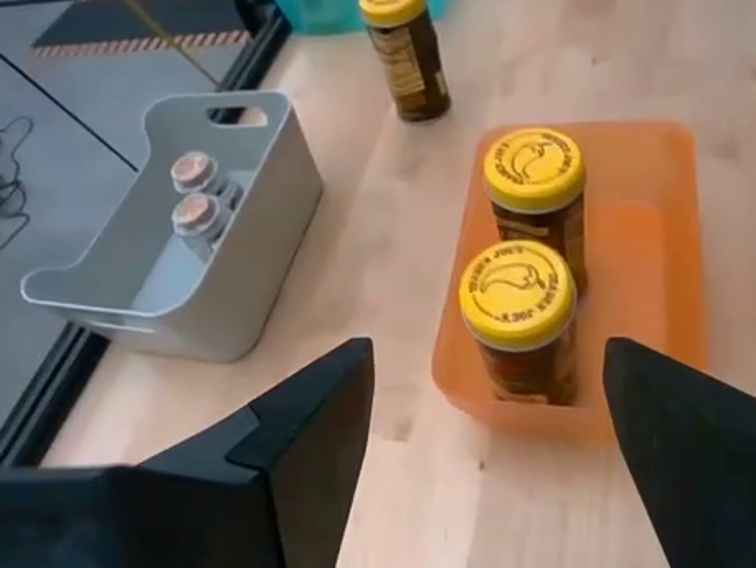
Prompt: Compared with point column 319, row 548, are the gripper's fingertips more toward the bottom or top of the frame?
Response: Top.

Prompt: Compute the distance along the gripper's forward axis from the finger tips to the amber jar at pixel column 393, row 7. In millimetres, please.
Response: 326 mm.

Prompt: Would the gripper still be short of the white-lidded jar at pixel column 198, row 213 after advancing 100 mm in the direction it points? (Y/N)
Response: Y.

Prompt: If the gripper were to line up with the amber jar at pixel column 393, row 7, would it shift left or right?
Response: Left.

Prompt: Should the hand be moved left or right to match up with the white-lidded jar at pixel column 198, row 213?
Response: Left.

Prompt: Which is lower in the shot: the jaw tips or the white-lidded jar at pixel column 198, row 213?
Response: The jaw tips.

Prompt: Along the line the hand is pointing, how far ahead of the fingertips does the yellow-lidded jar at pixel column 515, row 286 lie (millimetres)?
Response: 114 mm.

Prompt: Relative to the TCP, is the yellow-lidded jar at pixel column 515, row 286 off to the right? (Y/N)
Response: Y.

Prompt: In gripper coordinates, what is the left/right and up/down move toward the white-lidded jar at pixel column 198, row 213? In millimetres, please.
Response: 177 mm left; 31 mm down.

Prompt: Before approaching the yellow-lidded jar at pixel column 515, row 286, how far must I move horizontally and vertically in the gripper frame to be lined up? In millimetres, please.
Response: 23 mm right; 26 mm down.

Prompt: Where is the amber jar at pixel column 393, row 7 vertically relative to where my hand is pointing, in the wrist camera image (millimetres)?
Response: 106 mm up.

